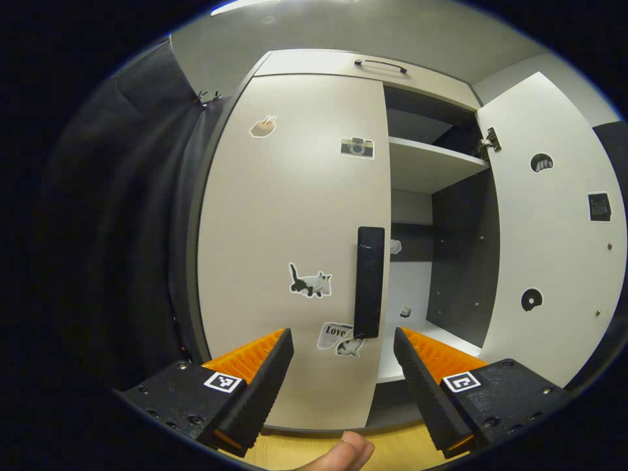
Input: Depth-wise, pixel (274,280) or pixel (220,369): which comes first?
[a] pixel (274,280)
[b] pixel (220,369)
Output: [b]
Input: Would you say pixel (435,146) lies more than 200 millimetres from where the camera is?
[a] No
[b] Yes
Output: [b]
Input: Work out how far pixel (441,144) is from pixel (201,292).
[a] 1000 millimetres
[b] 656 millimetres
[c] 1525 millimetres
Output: [b]
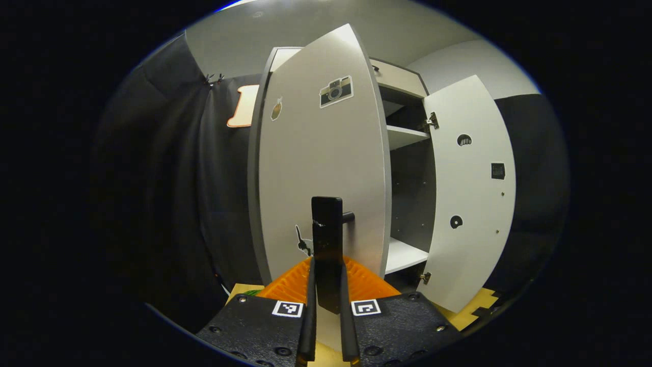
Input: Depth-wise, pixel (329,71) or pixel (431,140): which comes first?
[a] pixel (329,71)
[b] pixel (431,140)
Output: [a]
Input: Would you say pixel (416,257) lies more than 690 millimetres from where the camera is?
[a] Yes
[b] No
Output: [b]
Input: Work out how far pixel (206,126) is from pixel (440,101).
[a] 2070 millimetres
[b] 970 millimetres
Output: [b]
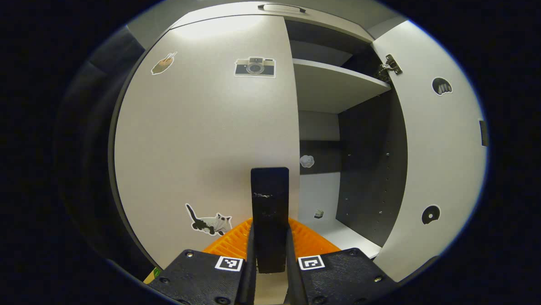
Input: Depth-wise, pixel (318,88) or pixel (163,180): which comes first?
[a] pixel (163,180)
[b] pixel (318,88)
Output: [a]
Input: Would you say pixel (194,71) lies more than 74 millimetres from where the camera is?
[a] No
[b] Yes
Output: [b]
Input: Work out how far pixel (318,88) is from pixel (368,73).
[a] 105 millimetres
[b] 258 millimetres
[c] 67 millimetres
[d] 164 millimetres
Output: [d]
